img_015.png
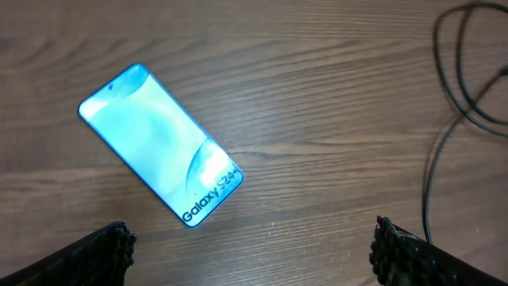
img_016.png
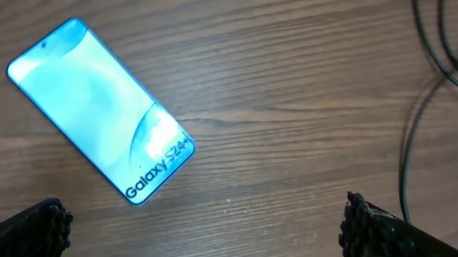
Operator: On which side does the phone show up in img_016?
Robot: left
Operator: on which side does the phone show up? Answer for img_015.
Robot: left
